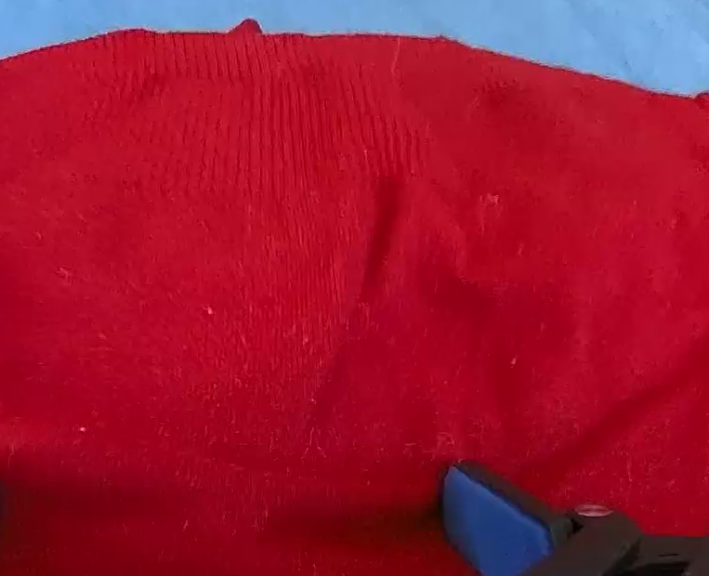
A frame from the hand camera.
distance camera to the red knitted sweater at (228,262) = 15.3 cm
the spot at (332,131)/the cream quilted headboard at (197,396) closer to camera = No cream quilted headboard in this image
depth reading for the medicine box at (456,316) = No medicine box in this image
